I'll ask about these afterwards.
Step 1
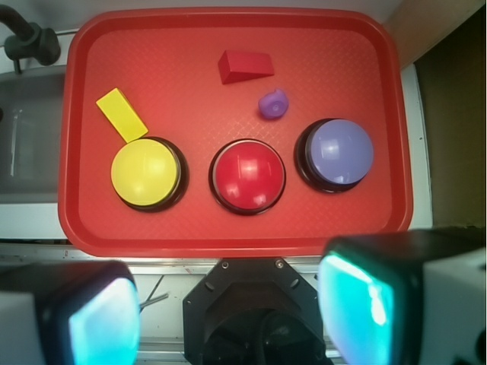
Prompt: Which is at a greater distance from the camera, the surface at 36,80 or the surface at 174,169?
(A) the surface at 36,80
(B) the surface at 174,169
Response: A

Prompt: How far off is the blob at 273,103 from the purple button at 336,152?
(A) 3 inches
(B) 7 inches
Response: A

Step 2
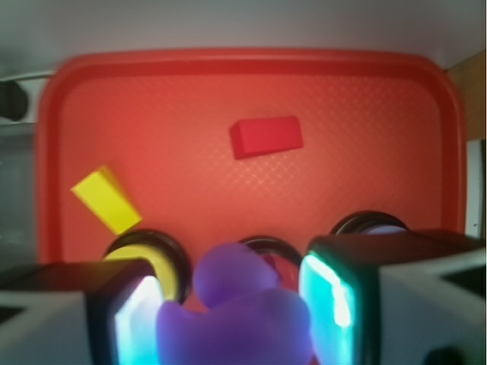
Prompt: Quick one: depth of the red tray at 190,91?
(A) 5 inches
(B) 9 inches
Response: B

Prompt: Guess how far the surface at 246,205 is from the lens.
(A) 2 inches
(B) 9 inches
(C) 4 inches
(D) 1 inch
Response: B

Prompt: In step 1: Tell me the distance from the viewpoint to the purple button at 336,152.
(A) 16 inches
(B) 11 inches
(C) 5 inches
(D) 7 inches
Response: B

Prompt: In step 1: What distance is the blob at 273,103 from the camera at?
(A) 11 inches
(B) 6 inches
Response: A

